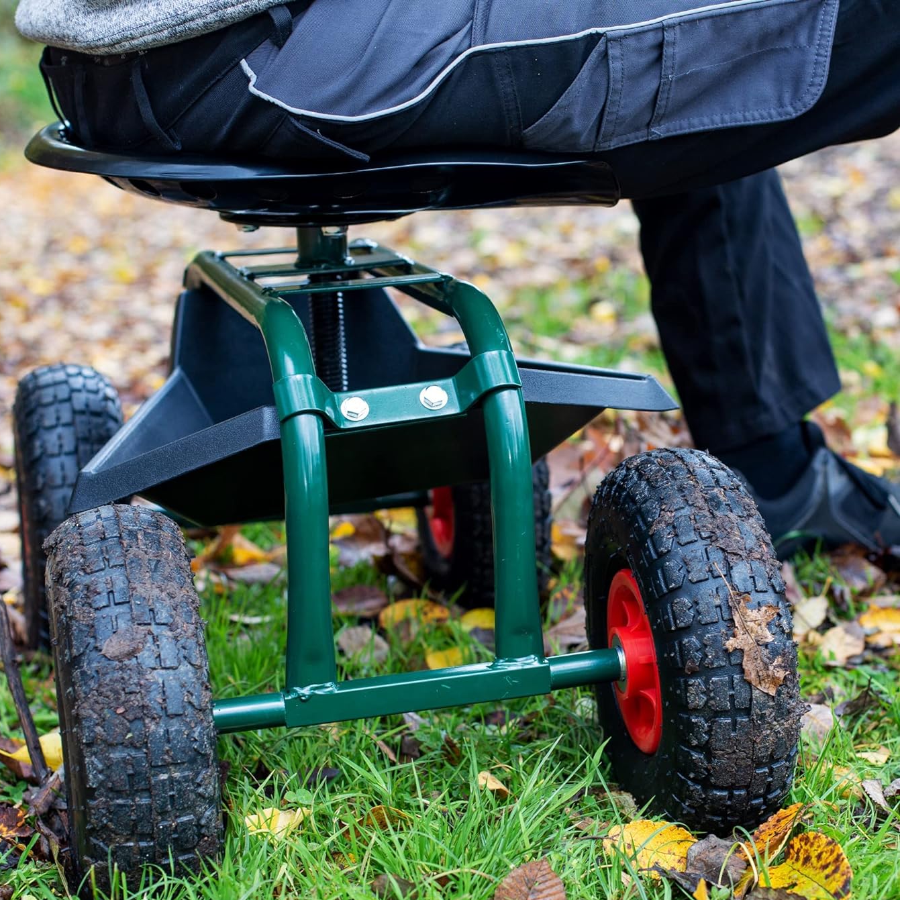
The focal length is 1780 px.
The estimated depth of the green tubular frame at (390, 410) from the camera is 4.2 feet.
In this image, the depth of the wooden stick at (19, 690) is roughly 4.7 feet.
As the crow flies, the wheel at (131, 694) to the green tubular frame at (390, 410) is 0.9 feet.
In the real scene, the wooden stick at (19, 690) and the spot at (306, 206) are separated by 1.5 feet, point to point.
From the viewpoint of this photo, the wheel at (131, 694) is 3.9 feet away.
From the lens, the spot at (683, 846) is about 4.1 feet away.
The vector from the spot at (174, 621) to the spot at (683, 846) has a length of 1.3 feet.
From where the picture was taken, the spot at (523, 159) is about 4.1 feet away.
